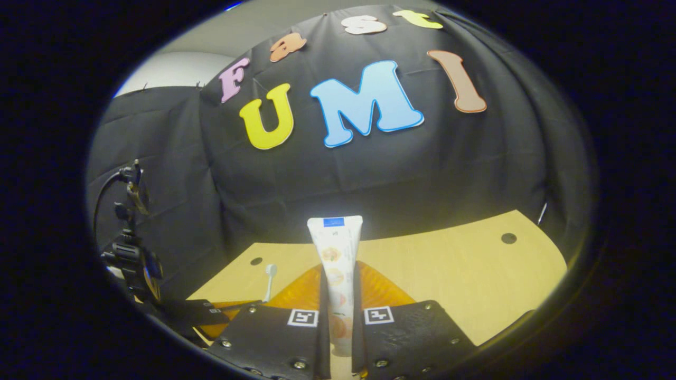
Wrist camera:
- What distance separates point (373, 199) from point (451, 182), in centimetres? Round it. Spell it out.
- Twenty-seven centimetres.
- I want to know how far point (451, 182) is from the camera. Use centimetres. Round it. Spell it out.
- Forty-five centimetres.
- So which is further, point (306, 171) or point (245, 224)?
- Point (245, 224).
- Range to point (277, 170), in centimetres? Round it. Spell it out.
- Sixty-seven centimetres.
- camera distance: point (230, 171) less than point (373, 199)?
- No.
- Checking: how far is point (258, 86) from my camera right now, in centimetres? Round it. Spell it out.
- Fifty-eight centimetres.
